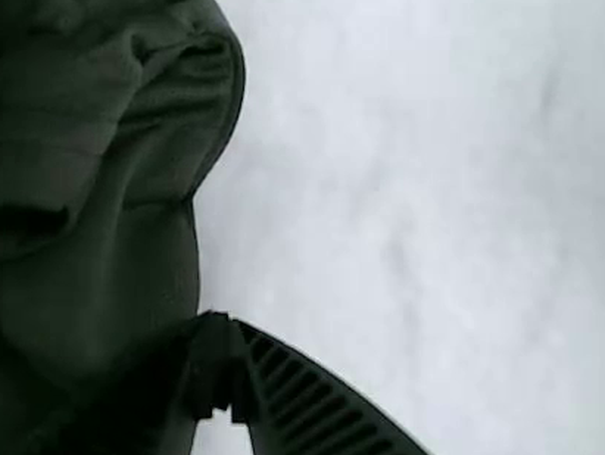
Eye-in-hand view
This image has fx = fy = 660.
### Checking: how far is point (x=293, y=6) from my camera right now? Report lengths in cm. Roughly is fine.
14 centimeters

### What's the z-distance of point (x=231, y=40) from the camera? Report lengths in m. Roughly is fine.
0.13 meters

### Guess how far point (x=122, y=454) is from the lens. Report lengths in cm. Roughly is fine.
9 centimeters

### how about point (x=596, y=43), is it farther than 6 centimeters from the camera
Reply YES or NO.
YES

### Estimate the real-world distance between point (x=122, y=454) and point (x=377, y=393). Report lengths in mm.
63 millimeters

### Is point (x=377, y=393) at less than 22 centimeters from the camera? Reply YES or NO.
YES

